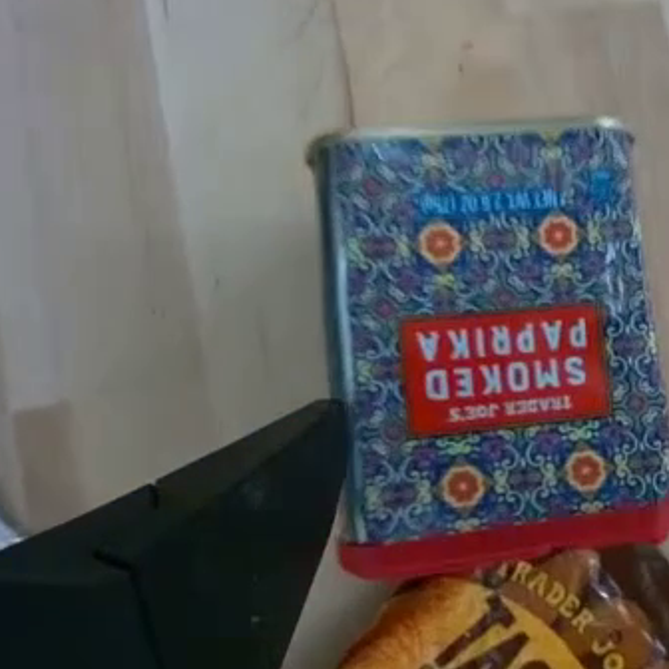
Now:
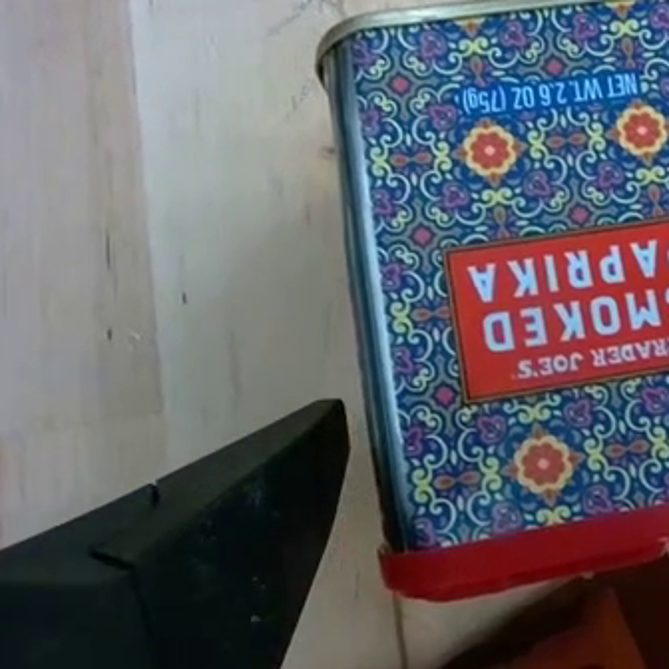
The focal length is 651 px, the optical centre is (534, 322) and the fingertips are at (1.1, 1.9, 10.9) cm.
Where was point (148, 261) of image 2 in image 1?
[183, 250]
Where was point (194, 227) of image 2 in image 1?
[221, 223]
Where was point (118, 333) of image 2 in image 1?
[161, 309]
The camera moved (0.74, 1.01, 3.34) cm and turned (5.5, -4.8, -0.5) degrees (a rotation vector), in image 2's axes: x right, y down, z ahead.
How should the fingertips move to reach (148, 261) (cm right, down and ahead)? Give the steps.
Match in image 1: (183, 250)
Lens distortion: small
Without the rotation = (183, 250) rotated by (-5.5, 4.8, 0.5) degrees = (253, 312)
Parallax in x = 253 − 148 = 105 px
Pixels from centre = 253 − 534 = -281 px
Depth = (focal length × move right − pixels from centre × move ahead) / parallax = (651 × 0.74 − (-281) × 3.34) / 105 = (481.74 − (-938.54)) / 105 = 1420.28 / 105 = 13.5 cm
Right of the camera = (x − centre x) × depth / focal length = (148 − 534) × 13.5 / 651 = -8.0 cm
Down from the camera = (y − centre y) × depth / focal length = (261 − 322) × 13.5 / 651 = -1.3 cm
Offset = (right, down, depth) − fingertips = (-8.0, -1.3, 13.5) − (1.1, 1.9, 10.9) = (-9.1, -3.2, 2.6) cm
Between the fingers? no
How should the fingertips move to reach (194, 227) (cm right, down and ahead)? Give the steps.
Match in image 1: (221, 223)
Lens distortion: small
Without the rotation = (221, 223) rotated by (-5.5, 4.8, 0.5) degrees = (289, 286)
Parallax in x = 289 − 194 = 95 px
Pixels from centre = 289 − 534 = -245 px
Depth = (focal length × move right − pixels from centre × move ahead) / parallax = (651 × 0.74 − (-245) × 3.34) / 95 = (481.74 − (-818.3)) / 95 = 1300.04 / 95 = 13.7 cm
Right of the camera = (x − centre x) × depth / focal length = (194 − 534) × 13.7 / 651 = -7.2 cm
Down from the camera = (y − centre y) × depth / focal length = (227 − 322) × 13.7 / 651 = -2.0 cm
Offset = (right, down, depth) − fingertips = (-7.2, -2.0, 13.7) − (1.1, 1.9, 10.9) = (-8.3, -3.9, 2.8) cm
Between the fingers? no
